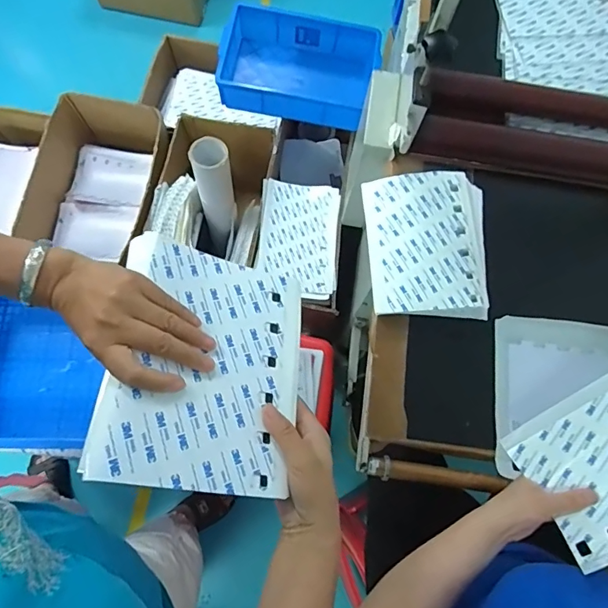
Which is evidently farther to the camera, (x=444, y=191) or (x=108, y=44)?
(x=108, y=44)

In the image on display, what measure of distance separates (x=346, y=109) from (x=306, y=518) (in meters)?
0.857

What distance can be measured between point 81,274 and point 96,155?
0.996 meters

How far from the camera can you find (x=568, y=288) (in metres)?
0.800

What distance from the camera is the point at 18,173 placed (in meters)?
1.216

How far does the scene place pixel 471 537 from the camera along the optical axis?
53.3cm

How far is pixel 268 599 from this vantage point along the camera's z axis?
365 mm

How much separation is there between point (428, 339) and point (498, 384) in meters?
0.119

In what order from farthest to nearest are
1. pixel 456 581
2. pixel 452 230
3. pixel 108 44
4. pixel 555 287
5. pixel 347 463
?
pixel 108 44 > pixel 347 463 > pixel 555 287 > pixel 452 230 > pixel 456 581

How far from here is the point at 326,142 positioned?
1.255 meters

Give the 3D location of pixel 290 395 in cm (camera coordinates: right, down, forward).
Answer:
(-1.3, 9.0, 43.2)

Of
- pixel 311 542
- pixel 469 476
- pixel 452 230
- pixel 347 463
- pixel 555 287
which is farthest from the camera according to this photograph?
pixel 347 463

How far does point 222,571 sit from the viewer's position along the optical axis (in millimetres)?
1169

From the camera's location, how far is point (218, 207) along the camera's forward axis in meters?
1.141

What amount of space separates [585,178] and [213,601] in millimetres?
1280

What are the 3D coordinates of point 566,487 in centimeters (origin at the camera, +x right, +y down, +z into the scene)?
(31.4, 22.0, 52.5)

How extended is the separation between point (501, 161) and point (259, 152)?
0.692m

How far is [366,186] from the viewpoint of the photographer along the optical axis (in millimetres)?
711

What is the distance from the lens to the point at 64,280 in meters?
0.381

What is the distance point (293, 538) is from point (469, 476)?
13.05 inches

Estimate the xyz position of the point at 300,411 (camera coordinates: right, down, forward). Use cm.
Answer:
(-0.3, 10.9, 44.2)

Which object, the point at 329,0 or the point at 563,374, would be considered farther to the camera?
the point at 329,0
